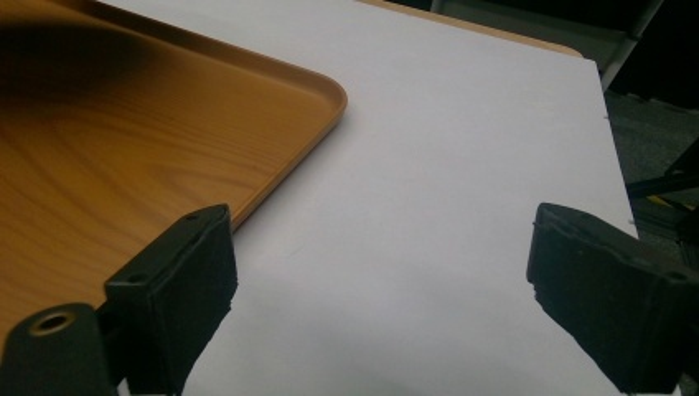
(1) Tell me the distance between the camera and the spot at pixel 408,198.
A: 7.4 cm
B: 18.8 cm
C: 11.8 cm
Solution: B
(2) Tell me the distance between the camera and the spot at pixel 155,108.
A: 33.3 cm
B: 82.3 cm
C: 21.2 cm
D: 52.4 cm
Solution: C
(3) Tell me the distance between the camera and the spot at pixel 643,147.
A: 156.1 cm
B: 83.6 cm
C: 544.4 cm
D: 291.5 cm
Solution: A
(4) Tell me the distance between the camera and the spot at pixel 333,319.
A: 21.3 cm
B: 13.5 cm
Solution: B
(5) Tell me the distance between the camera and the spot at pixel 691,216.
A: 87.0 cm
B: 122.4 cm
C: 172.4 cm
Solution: B
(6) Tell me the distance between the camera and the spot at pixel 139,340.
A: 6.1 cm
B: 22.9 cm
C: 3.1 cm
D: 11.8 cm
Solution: A
